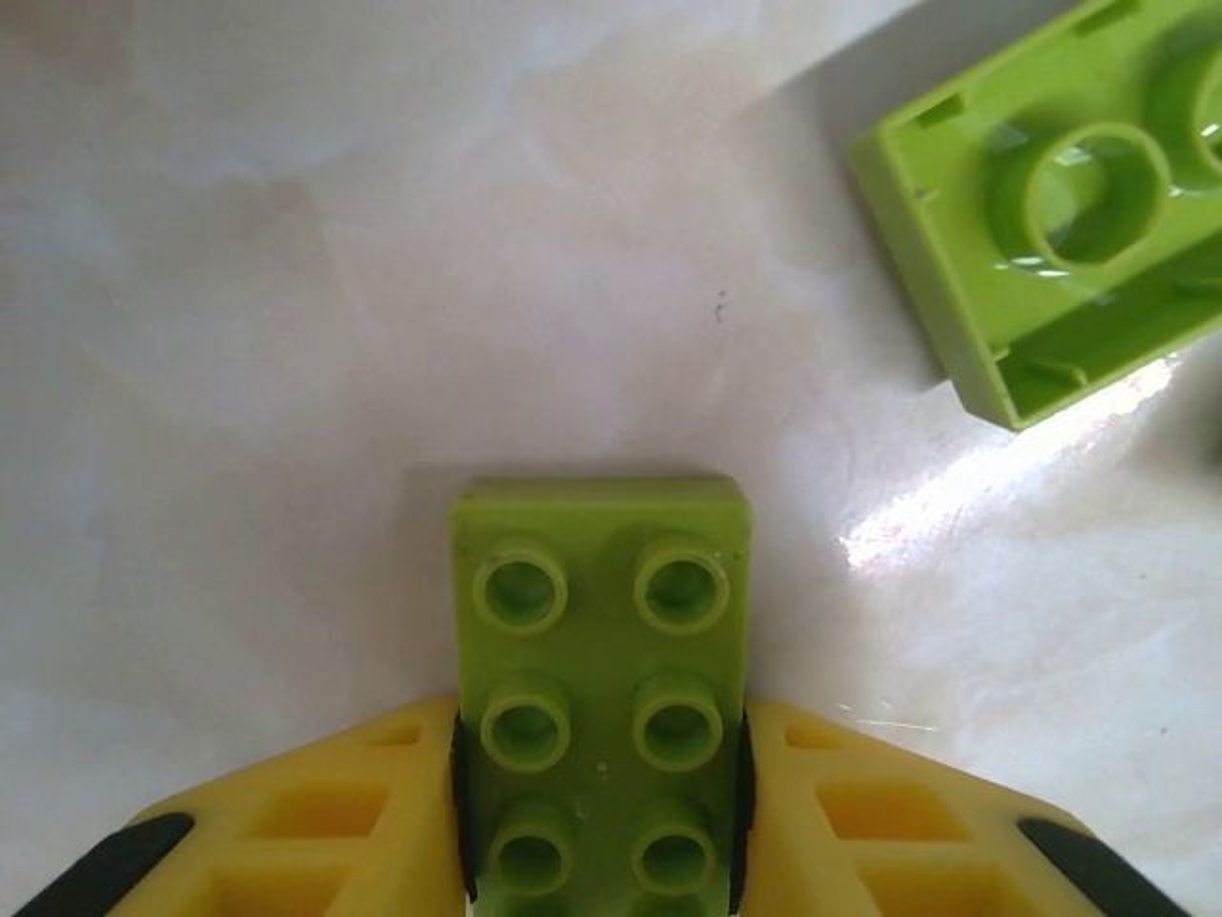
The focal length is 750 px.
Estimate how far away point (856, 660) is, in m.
0.09
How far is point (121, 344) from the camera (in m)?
0.08
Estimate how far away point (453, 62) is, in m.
0.08
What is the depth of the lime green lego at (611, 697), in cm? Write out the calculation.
True size ≈ 3.0 cm
Opposite edges: (461, 697), (741, 697)
Apparent size = 741 − 461 = 280 px
Distance = focal length × true size / apparent size = 750 × 3.0 / 280 = 8.0 cm
